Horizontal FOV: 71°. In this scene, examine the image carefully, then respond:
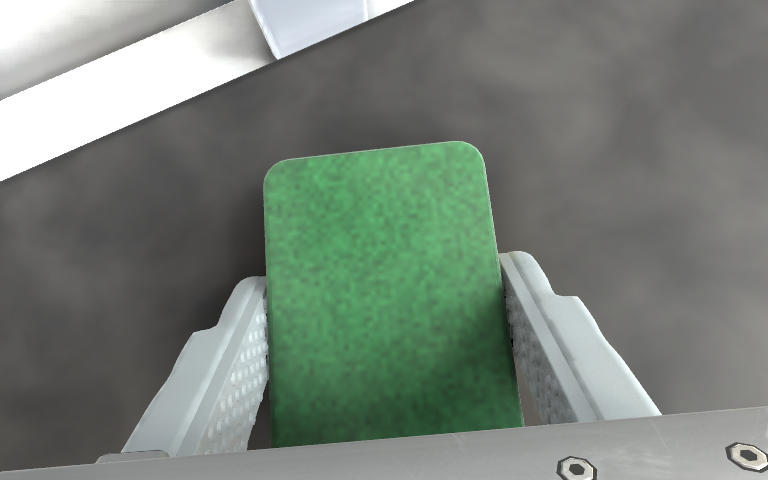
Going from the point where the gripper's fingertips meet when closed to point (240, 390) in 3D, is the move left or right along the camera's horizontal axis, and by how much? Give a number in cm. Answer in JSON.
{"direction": "left", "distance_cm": 3.3}

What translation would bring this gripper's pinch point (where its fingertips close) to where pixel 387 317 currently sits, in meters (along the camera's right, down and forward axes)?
(0.000, 0.004, -0.020)

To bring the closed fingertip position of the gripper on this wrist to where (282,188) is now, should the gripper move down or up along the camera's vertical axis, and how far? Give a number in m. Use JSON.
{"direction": "up", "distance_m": 0.031}

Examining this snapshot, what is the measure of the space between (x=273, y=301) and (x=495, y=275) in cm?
6.1

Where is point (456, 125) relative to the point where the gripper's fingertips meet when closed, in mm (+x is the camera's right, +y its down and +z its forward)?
(25, -57, 29)

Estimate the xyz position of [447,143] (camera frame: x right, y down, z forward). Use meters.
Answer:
(0.018, -0.028, 0.156)

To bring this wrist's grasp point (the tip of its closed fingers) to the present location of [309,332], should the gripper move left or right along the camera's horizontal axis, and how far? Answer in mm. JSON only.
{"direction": "left", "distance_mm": 21}

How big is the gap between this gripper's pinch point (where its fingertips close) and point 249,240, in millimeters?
55

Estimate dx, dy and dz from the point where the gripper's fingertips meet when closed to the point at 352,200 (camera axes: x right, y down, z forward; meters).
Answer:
(-0.010, -0.027, -0.010)

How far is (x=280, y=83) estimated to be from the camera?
0.661 ft

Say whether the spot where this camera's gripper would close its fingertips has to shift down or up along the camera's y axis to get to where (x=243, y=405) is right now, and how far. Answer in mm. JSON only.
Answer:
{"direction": "down", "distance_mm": 21}

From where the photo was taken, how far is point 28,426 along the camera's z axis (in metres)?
0.173

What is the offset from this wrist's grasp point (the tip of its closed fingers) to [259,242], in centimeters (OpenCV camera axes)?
(-4.4, -1.5, 2.2)

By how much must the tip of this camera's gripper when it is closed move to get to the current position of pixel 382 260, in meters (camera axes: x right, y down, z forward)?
(-0.001, -0.011, -0.016)

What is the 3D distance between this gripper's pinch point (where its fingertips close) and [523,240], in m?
0.051

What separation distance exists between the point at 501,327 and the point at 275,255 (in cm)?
6.4

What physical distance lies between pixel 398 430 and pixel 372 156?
0.248ft

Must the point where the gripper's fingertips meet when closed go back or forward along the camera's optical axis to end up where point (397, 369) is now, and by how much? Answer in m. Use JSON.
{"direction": "back", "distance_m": 0.024}

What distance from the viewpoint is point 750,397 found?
16.2cm

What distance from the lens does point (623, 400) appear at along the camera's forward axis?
9.4 cm
